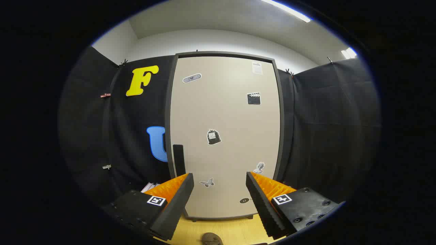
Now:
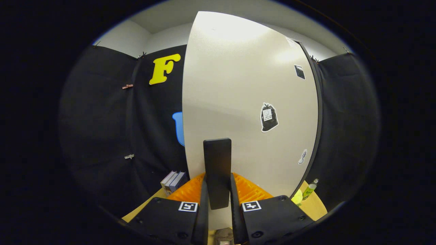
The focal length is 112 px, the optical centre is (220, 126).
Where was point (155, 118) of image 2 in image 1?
[130, 130]
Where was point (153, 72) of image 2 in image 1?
[131, 82]
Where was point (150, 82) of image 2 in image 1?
[127, 93]
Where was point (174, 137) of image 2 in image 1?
[148, 150]
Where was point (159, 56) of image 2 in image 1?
[139, 66]
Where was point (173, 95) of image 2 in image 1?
[148, 108]
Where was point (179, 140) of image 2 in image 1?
[153, 154]
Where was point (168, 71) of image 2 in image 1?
[145, 84]
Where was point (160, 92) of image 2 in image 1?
[136, 105]
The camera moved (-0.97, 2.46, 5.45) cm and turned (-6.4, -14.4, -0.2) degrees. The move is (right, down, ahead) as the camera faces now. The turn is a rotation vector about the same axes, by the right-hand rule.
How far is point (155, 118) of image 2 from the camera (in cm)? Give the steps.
Same point in image 1: (130, 130)
Lens distortion: too large to triangulate
Estimated depth ≈ 78.0 cm
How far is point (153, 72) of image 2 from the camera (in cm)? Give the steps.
Same point in image 1: (131, 82)
Lens distortion: too large to triangulate
Estimated depth ≈ 72.2 cm
